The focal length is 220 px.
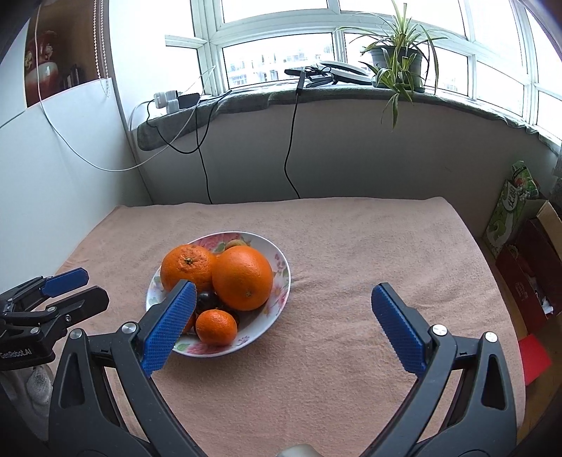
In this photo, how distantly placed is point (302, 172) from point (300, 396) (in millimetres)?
449

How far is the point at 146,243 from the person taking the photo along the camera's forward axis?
35.4cm

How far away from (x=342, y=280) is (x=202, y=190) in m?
0.473

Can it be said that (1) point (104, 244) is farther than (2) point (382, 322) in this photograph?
Yes

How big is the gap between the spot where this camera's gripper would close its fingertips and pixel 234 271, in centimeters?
8.0

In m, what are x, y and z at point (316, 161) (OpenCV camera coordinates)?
(0.079, -0.140, 0.482)

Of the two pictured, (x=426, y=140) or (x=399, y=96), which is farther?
(x=426, y=140)

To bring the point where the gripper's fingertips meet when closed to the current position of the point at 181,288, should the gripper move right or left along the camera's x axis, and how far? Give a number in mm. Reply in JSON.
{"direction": "left", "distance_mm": 51}

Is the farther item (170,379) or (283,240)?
(283,240)

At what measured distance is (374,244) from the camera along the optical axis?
0.286 m

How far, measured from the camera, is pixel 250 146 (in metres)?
0.483

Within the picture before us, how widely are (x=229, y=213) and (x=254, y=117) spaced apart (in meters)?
0.228

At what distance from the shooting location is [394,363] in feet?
0.493

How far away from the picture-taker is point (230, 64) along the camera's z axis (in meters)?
1.012

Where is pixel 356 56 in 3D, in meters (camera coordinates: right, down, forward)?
(0.406, -0.905, 0.873)

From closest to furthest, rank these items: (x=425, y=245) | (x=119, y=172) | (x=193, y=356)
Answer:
(x=193, y=356), (x=425, y=245), (x=119, y=172)

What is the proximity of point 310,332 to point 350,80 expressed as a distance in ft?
2.287

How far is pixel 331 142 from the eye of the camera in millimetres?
452

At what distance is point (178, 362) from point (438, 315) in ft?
0.950

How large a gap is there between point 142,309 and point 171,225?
0.623 feet

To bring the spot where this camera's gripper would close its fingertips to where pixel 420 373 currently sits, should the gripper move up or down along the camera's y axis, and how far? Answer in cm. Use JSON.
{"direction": "down", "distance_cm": 1.6}

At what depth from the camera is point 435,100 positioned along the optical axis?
342 millimetres

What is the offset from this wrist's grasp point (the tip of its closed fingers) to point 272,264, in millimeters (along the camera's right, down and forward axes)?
(-13, 14, 125)

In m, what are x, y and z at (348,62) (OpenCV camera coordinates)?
(0.366, -0.881, 0.913)

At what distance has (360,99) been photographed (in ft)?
1.278

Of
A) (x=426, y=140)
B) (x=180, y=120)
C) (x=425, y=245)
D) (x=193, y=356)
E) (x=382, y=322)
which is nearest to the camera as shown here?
(x=382, y=322)

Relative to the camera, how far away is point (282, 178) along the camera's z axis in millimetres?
516
